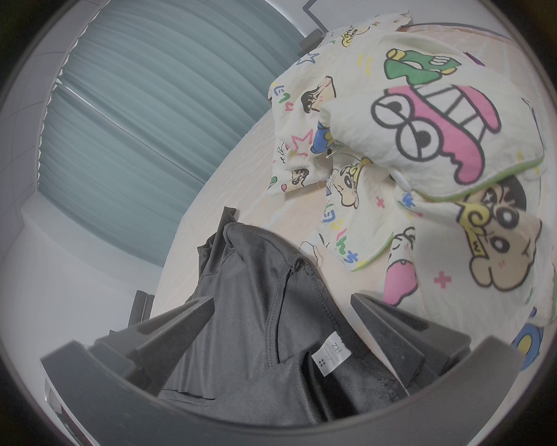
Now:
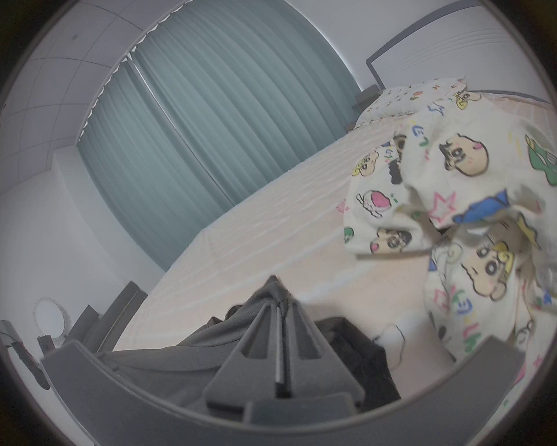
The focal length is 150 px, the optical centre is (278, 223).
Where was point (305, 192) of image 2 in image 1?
[256, 154]
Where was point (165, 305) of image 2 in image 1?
[170, 290]
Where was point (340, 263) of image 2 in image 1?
[274, 206]
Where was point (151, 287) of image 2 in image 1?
[155, 286]
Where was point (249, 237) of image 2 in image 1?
[218, 208]
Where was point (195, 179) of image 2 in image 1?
[160, 171]
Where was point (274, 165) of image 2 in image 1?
[232, 133]
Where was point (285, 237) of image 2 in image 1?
[241, 198]
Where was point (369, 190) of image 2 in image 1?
[284, 142]
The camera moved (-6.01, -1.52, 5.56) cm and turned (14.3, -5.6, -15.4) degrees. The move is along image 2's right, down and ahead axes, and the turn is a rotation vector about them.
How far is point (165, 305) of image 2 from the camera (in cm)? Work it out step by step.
In image 1: (170, 290)
Lens distortion: too large to triangulate
Depth ≈ 38.6 cm
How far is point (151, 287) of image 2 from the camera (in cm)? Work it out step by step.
In image 1: (155, 286)
Lens distortion: too large to triangulate
Depth ≈ 165.0 cm
